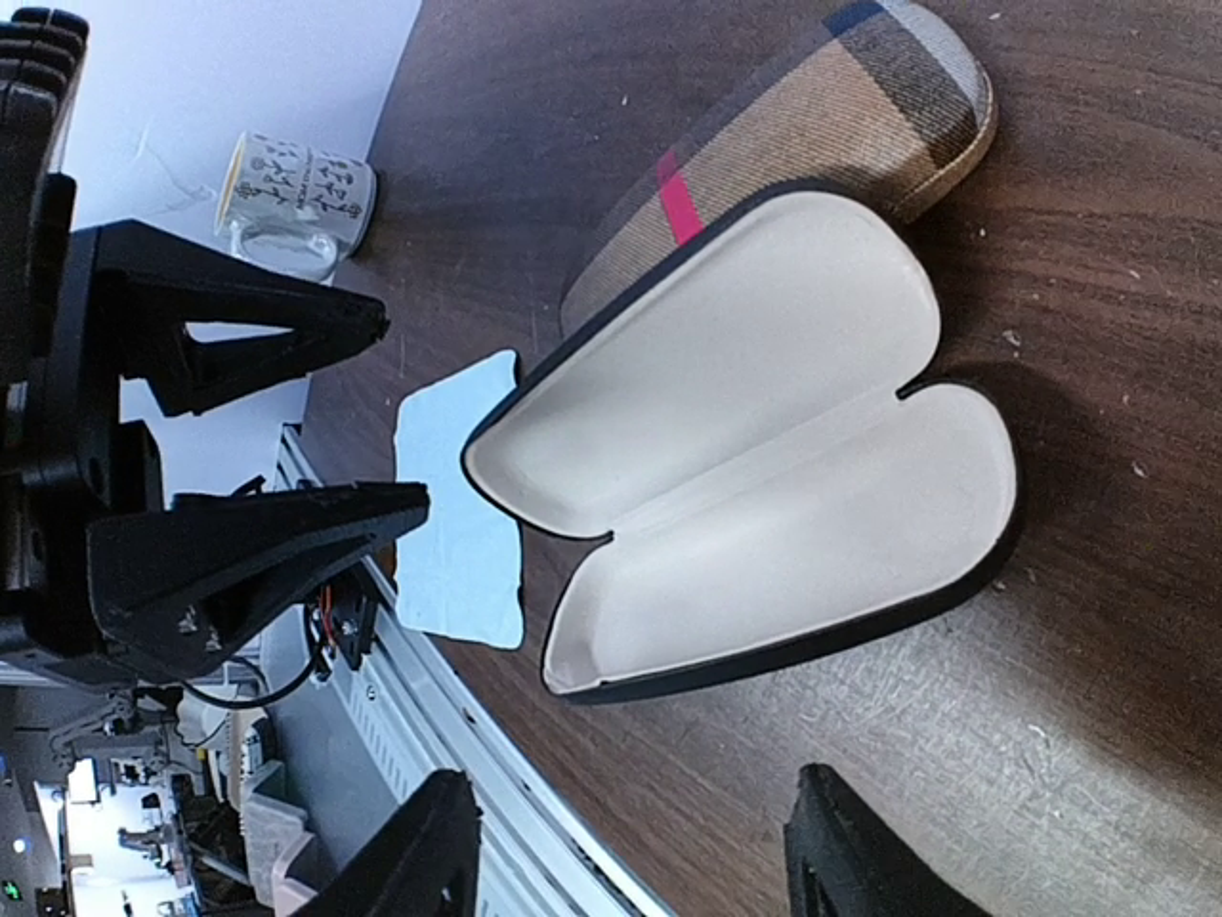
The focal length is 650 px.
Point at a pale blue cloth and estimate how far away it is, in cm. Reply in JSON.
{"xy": [461, 562], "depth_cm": 31.8}
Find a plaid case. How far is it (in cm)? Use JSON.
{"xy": [875, 106], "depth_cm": 13.0}
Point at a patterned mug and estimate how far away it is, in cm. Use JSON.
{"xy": [294, 211], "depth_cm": 42.8}
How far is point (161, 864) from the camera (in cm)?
236.3
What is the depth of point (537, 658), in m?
0.269
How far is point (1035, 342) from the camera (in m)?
0.134
